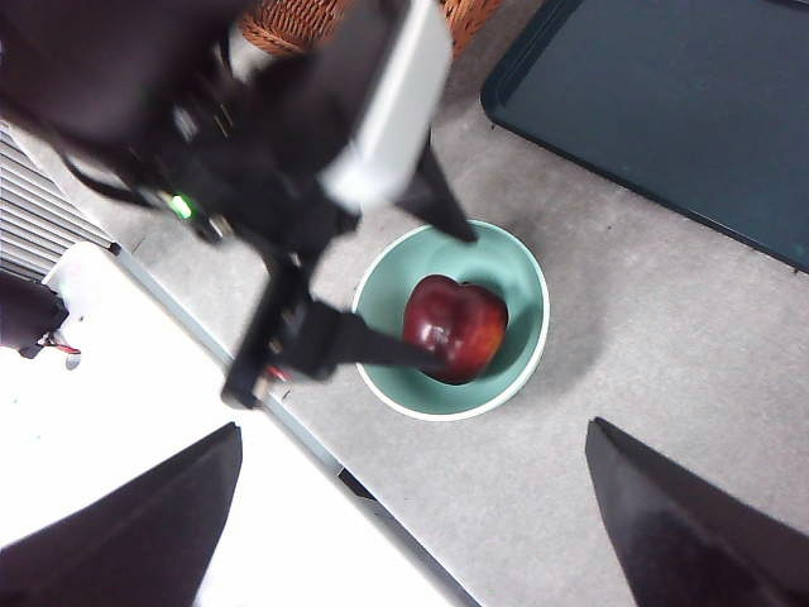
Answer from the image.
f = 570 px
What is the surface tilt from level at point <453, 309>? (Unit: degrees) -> Approx. 19°
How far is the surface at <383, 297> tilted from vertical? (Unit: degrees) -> Approx. 15°
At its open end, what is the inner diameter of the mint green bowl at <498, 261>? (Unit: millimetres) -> Approx. 110 mm
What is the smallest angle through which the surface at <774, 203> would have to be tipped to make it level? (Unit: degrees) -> Approx. 1°
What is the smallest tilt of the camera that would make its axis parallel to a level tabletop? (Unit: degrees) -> Approx. 61°
